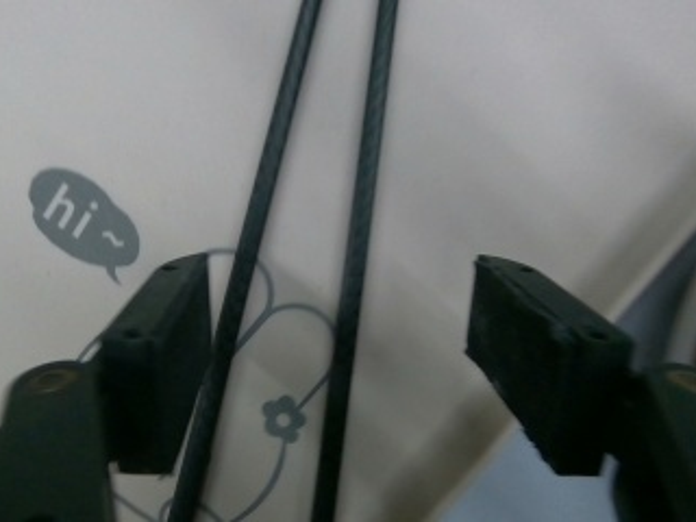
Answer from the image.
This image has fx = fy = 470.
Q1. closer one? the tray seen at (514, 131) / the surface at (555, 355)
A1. the surface at (555, 355)

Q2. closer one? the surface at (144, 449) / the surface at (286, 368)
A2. the surface at (144, 449)

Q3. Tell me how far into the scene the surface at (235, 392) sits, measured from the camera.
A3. about 11.9 cm

